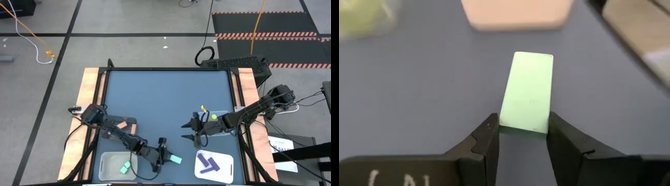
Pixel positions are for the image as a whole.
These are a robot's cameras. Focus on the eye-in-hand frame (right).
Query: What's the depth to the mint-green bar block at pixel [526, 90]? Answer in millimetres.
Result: About 105 mm.
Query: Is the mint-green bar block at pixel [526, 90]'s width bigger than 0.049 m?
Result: No.
